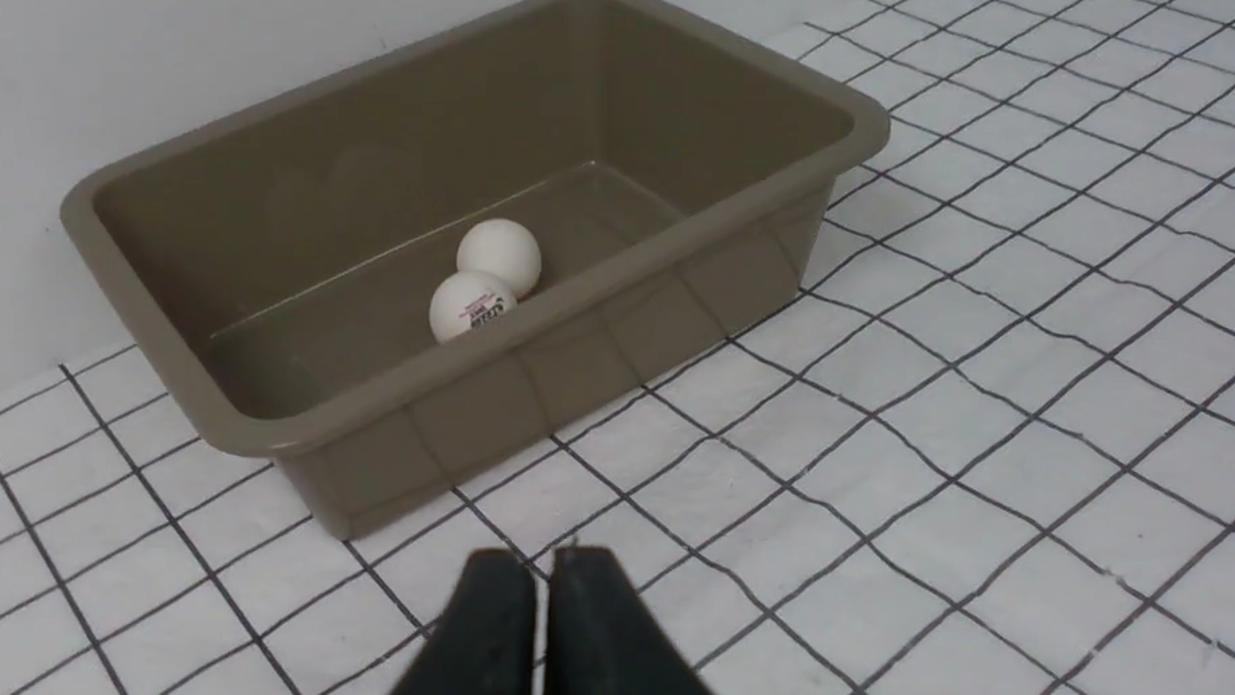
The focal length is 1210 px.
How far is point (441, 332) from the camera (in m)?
0.562
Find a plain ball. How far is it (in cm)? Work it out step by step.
Pixel: (499, 243)
Opposite edges: (465, 235), (539, 271)
Size in pixels = √((539 − 465)² + (271 − 235)²) = 82 px
Real size ≈ 4.0 cm
Depth = focal length × real size / size in pixels = 1210 × 4.0 / 82 = 59.0 cm
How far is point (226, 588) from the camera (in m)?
0.484
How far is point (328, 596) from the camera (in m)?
0.474
